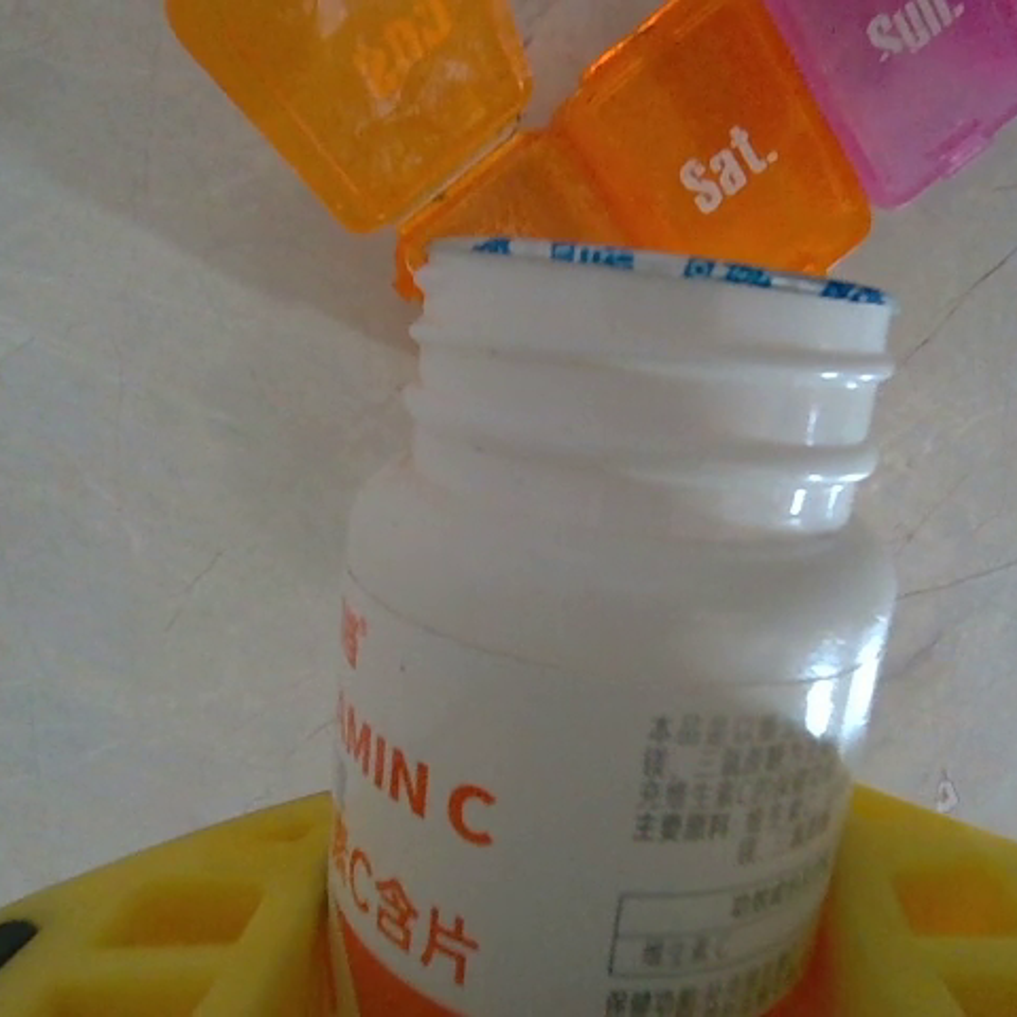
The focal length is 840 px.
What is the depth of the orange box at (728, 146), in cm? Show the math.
Actual size ≈ 2.9 cm
Endpoints: (618, 215), (811, 96)
Size in the image = √((811 − 618)² + (215 − 96)²) = 227 px
Depth = focal length × actual size ÷ size in the image = 840 × 2.9 ÷ 227 = 10.7 cm
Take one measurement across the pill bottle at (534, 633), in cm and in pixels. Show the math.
Actual size ≈ 4.3 cm
Endpoints: (344, 621), (881, 657)
Size in the image = √((881 − 344)² + (657 − 621)²) = 538 px
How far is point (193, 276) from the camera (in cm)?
12.0
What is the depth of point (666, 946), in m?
0.06
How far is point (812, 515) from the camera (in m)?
0.06
